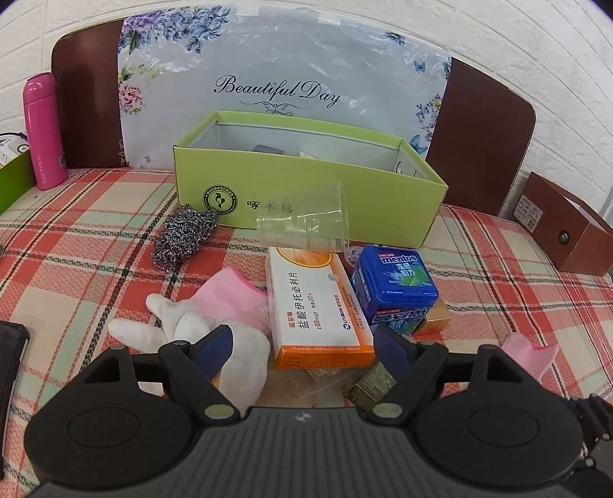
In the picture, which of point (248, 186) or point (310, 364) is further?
point (248, 186)

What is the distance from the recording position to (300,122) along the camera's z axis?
364 mm

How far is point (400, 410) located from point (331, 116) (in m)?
0.386

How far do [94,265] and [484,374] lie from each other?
0.303 metres

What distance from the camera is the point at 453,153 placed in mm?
397

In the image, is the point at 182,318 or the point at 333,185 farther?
the point at 333,185

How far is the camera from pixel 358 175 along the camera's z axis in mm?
255

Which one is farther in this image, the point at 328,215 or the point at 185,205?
the point at 328,215

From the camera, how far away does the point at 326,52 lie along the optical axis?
302 mm

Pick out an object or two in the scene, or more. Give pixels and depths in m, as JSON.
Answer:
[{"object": "orange medicine box", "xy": [314, 306], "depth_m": 0.199}, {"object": "green box", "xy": [306, 191], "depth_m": 0.267}]

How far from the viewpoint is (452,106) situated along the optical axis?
0.345m

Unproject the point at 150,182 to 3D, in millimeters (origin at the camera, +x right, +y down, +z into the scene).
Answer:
(-214, -107, 348)

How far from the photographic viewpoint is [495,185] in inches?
16.90

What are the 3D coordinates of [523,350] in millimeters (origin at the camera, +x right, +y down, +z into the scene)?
(238, 98, 227)

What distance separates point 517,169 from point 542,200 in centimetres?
7.9

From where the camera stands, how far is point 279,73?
0.321 meters

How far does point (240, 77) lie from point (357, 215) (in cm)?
24.6

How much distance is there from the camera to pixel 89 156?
369 millimetres
